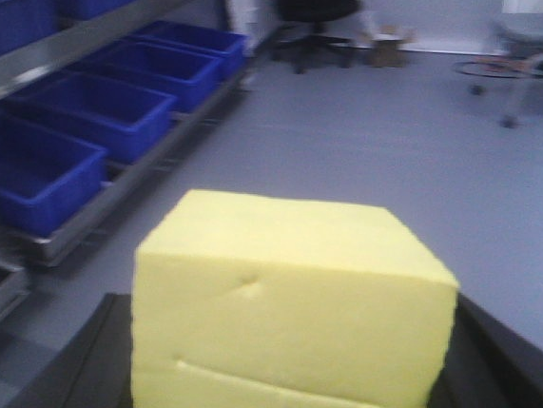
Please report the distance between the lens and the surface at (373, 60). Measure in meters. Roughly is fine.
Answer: 3.26 meters.
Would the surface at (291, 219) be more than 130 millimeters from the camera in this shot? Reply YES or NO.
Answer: NO.
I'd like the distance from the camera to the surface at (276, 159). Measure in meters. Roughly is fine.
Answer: 2.30 meters.
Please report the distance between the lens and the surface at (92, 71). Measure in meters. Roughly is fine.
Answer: 2.21 meters.
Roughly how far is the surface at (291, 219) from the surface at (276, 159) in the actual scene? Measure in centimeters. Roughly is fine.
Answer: 221 centimeters.
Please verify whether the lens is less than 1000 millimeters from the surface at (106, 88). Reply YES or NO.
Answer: NO.
